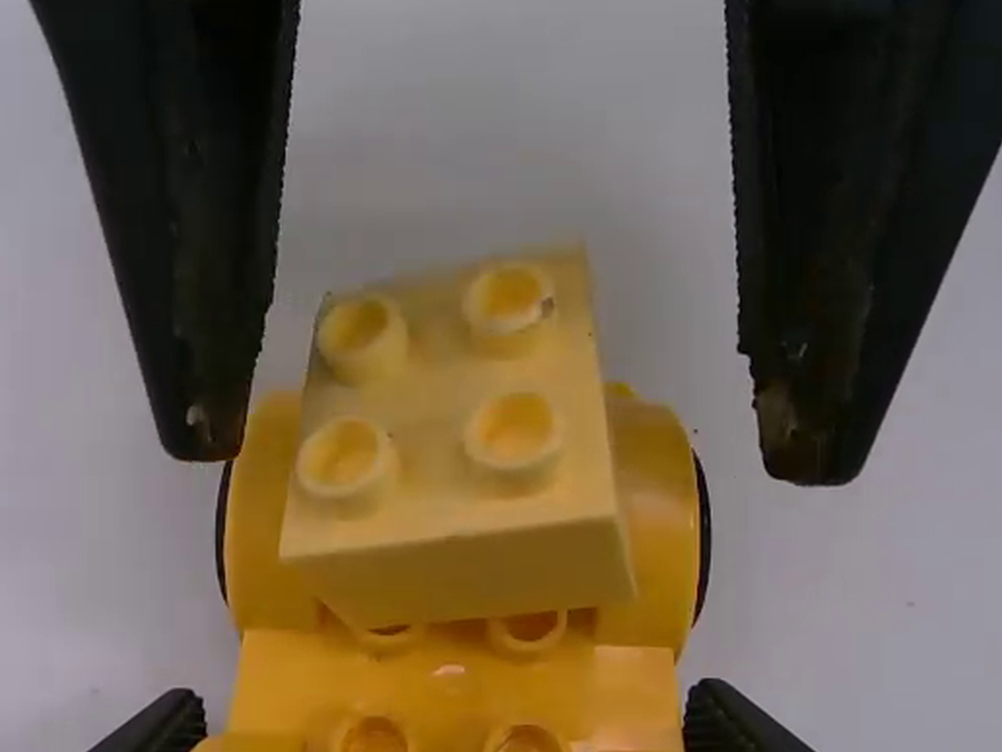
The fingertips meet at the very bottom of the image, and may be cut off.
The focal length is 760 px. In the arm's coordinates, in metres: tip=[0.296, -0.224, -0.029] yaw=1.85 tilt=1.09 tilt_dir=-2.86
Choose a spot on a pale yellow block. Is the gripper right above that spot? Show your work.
Pale yellow block: pixel (457, 426)
Spot straight below the gripper: (445, 727)
Offset right in the picture ~ 0.001 m
Offset up in the picture ~ 0.019 m
Picture right, in the arm's axes = (cos(yaw), sin(yaw)) = (cos(1.85), sin(1.85)) = (-0.276, 0.961)
Picture up, in the arm's axes = (-sin(yaw), cos(yaw)) = (-0.961, -0.276)
Move = offset right * picture right + offset up * picture up = 0.001 * (-0.276, 0.961) + 0.019 * (-0.961, -0.276) = (-0.019, -0.004) m
New position = tip + move = (0.296, -0.224) + (-0.019, -0.004) = (0.277, -0.228) m
Length of the move = sqrt((-0.019)**2 + (-0.004)**2) = 0.019 m
Lined up (within 0.02 m)? 0.019 < 0.02, so yes
